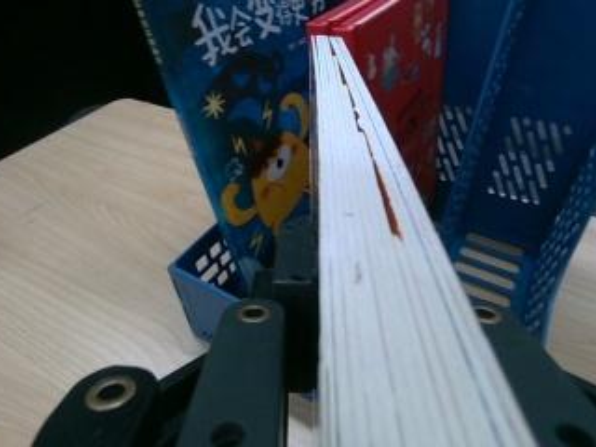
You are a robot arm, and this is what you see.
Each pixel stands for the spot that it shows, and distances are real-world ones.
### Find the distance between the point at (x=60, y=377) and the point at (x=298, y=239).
approx 33.3cm

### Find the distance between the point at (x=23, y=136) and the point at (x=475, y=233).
approx 173.2cm

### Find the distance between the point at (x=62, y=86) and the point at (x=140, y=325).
approx 162.5cm

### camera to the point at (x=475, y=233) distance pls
Maybe 43.1cm.

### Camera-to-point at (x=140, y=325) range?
It's about 37.2cm away.

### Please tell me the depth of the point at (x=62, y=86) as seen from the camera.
It's about 163.2cm away.

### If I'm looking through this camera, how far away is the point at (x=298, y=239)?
10.1cm, roughly.

